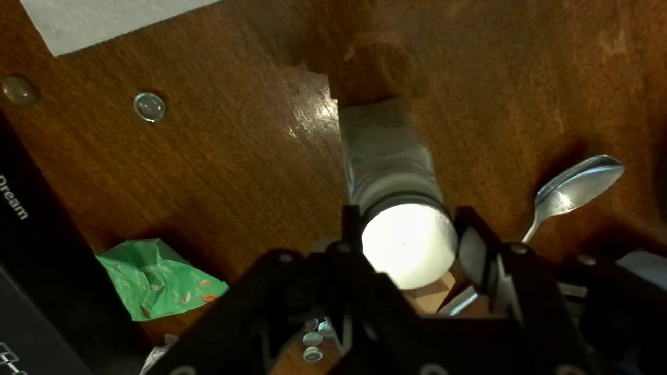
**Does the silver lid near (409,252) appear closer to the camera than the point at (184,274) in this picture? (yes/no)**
Yes.

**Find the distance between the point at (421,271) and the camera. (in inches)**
About 6.2 inches from the camera.

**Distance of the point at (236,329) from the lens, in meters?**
About 0.088 meters from the camera.

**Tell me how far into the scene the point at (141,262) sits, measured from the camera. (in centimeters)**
The depth is 28.7 centimeters.

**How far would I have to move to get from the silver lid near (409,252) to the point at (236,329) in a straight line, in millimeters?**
Roughly 86 millimeters.

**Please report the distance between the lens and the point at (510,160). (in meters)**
Roughly 0.277 meters from the viewpoint.

